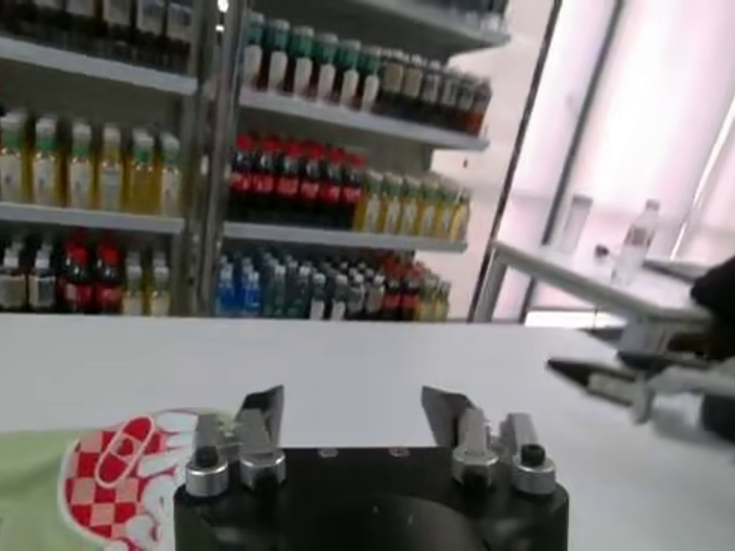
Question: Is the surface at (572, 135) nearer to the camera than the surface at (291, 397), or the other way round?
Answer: The surface at (291, 397).

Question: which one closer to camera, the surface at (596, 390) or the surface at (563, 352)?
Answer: The surface at (596, 390).

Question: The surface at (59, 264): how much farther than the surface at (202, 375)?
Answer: 0.781 m.

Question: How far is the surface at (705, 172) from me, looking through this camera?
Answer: 3.180 m.

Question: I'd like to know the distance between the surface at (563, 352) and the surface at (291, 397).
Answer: 0.456 m.

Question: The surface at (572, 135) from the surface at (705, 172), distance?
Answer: 1.065 m.

